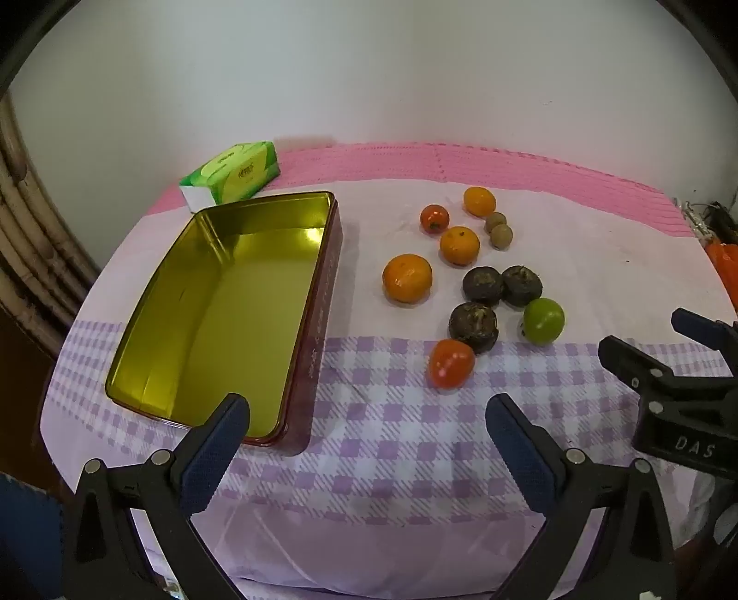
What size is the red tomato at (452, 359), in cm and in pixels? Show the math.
True size ≈ 3.3 cm
Endpoints: (445, 388), (457, 340)
Apparent size = √((457 − 445)² + (388 − 340)²) = 49 px
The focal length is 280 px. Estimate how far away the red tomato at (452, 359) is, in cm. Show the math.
Distance from the camera = focal length × true size ÷ apparent size = 280 × 3.3 ÷ 49 = 18.9 cm
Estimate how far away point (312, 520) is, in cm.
14.4
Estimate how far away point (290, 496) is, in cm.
15.4
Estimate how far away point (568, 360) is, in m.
0.19
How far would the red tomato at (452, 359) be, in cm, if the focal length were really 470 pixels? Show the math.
Distance from the camera = focal length × true size ÷ apparent size = 470 × 3.3 ÷ 49 = 31.7 cm
